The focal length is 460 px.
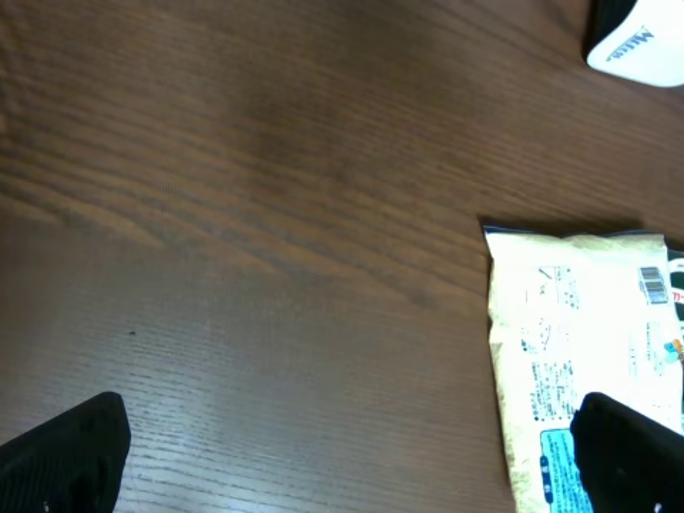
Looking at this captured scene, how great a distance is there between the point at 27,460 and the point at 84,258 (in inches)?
9.30

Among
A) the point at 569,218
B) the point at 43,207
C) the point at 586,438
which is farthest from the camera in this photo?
the point at 569,218

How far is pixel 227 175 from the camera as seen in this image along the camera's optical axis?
29.2 centimetres

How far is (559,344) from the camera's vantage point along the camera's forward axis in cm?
29.9

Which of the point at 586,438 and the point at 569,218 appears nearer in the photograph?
the point at 586,438

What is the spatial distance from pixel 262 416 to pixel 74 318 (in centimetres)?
12.8

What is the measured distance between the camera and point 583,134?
1.109 feet

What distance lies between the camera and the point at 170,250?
0.286m

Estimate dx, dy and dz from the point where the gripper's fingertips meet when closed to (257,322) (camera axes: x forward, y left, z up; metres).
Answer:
(0.200, 0.054, -0.008)

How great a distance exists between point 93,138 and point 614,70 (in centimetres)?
36.0

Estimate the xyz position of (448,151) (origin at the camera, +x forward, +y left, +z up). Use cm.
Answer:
(31.9, -7.3, 7.2)

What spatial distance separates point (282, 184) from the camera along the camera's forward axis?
29.8 centimetres

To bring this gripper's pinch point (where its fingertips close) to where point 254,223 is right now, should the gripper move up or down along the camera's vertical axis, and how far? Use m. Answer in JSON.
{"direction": "up", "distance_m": 0.055}

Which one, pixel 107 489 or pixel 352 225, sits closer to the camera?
pixel 107 489

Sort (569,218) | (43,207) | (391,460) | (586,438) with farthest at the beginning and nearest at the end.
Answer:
(569,218) > (391,460) > (43,207) > (586,438)

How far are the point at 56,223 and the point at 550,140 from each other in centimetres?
33.2

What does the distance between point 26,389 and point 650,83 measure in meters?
0.472

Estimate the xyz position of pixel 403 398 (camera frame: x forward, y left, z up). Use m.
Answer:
(0.312, -0.042, -0.096)

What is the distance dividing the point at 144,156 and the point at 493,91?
0.238 meters

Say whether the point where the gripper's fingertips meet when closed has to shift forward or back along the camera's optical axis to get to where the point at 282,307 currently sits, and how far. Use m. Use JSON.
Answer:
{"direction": "forward", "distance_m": 0.203}

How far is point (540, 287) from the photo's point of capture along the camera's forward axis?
0.960 ft

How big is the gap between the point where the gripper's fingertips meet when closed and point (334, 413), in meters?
0.220

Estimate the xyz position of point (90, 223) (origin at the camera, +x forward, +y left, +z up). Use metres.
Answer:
(0.277, 0.151, 0.020)

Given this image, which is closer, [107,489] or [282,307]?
[107,489]

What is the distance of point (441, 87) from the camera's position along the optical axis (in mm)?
318

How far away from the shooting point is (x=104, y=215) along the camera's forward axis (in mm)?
279

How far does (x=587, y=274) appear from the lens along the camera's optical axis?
292mm
